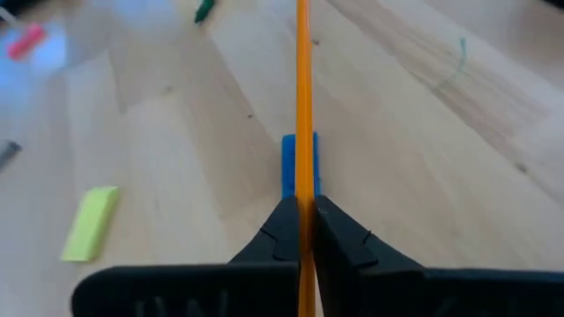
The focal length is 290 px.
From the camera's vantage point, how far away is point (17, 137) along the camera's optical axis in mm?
257

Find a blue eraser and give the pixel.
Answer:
(290, 163)

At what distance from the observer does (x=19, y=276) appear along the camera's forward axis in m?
0.18

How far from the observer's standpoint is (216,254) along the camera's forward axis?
0.15 metres

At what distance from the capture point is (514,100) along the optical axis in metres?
0.15

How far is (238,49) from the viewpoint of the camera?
0.23 m

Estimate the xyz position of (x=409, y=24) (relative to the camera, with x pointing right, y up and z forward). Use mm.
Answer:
(85, 94, 193)

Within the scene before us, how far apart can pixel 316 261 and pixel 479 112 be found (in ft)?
0.42

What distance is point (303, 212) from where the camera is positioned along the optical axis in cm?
9.1

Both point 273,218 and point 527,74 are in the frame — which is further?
point 527,74

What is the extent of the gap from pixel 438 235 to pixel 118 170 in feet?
0.68

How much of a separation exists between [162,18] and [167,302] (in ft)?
1.03

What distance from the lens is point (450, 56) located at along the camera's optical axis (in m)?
0.17

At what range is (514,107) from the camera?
14.7cm

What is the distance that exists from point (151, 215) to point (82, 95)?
0.16 metres

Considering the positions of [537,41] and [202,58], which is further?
[202,58]

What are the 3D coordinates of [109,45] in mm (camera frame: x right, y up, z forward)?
(-177, 118, 286)

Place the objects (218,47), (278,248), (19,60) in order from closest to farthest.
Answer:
(278,248) → (218,47) → (19,60)
